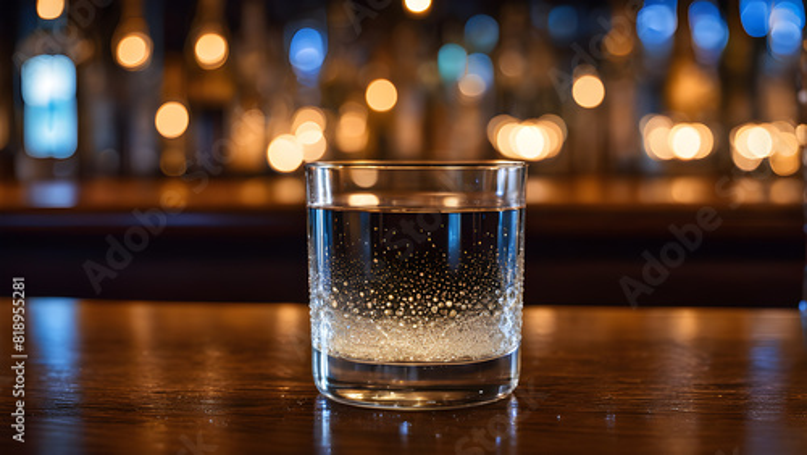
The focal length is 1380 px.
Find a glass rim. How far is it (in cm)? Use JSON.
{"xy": [415, 165], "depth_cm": 52.2}
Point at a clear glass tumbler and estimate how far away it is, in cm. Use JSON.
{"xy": [417, 281], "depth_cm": 51.4}
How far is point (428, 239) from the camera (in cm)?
51.3
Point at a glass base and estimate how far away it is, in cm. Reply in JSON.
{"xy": [415, 383], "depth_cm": 51.1}
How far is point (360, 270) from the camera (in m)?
0.52
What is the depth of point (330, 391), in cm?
53.1
